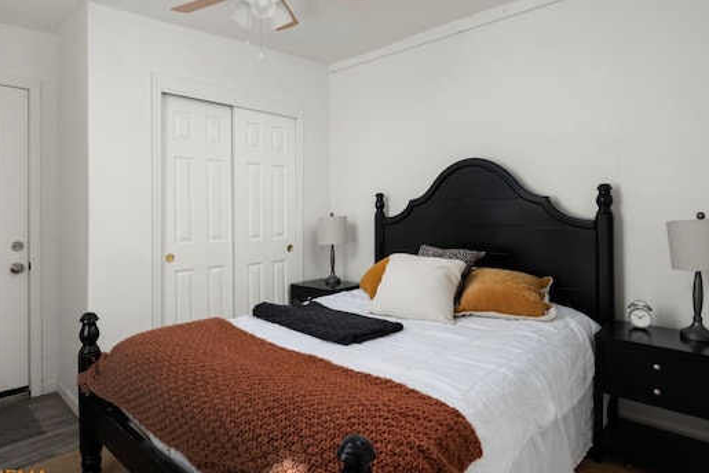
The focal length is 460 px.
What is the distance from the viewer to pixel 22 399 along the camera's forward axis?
3.05 metres

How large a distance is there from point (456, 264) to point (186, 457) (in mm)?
1736

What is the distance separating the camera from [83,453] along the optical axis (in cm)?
207

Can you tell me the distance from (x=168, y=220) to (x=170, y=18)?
1.34 meters

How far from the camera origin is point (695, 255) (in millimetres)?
2134

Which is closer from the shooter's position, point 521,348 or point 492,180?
point 521,348

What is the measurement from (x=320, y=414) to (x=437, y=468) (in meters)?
0.32

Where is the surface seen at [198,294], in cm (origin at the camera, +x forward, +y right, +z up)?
(326, -111, -42)

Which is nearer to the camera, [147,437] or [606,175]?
[147,437]

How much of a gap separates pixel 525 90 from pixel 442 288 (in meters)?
1.43

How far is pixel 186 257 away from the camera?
125 inches

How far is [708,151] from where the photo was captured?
2.38 m

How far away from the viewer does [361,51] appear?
374 centimetres

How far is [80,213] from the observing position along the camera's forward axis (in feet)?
9.02

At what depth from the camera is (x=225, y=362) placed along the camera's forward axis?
1.68 meters

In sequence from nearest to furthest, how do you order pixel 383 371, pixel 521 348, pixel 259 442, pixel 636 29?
1. pixel 259 442
2. pixel 383 371
3. pixel 521 348
4. pixel 636 29

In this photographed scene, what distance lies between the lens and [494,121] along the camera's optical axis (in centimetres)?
311

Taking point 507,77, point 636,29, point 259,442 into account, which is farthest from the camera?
point 507,77

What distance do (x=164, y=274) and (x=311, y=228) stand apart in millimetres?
1341

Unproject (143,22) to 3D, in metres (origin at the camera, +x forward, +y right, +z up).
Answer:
(2.85, -1.36, 1.38)

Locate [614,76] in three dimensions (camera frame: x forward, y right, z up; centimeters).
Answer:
(262, 144, 89)

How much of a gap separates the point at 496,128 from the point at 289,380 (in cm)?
229

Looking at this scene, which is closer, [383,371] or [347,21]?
[383,371]
